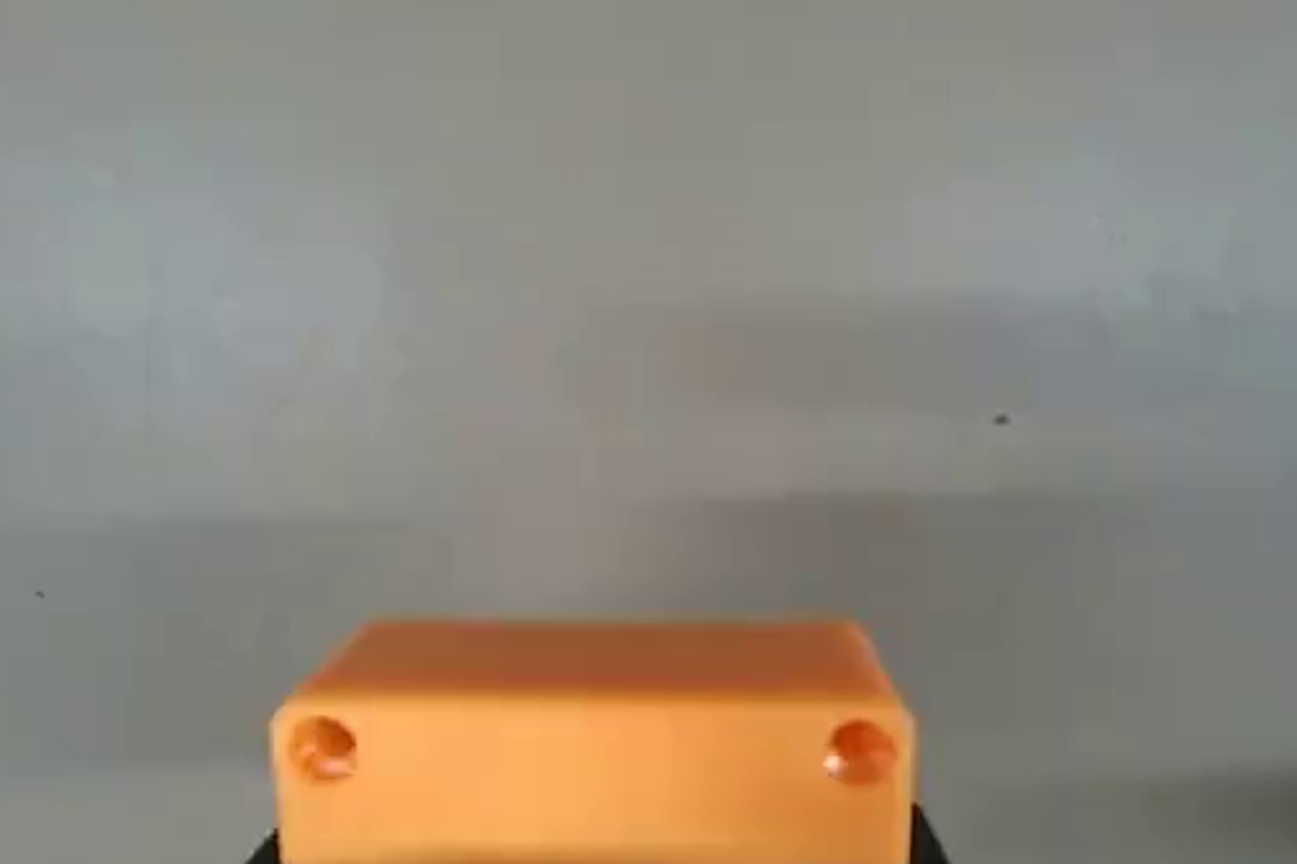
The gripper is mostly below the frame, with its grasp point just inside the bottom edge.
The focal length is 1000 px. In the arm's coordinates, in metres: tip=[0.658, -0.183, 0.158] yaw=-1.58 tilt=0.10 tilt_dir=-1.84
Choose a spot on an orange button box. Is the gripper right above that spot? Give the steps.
Orange button box: pixel (598, 837)
Where the gripper would land: (602, 589)
Offset right in the picture: about -0.002 m
Offset up in the picture: about 0.017 m, ignoring height (the point only appears below the landing spot because of the viewpoint)
Picture right, in the arm's axes = (cos(yaw), sin(yaw)) = (cos(-1.58), sin(-1.58)) = (-0.009, -1.000)
Picture up, in the arm's axes = (-sin(yaw), cos(yaw)) = (1.000, -0.009)
Move = offset right * picture right + offset up * picture up = -0.002 * (-0.009, -1.000) + 0.017 * (1.000, -0.009) = (0.017, 0.002) m
Goal = tip + move = (0.658, -0.183) + (0.017, 0.002) = (0.675, -0.181) m
Distance to move = sqrt(0.017^2 + 0.002^2) = 0.017 m
Lined up (within 0.02 m)? 0.017 < 0.02, so yes
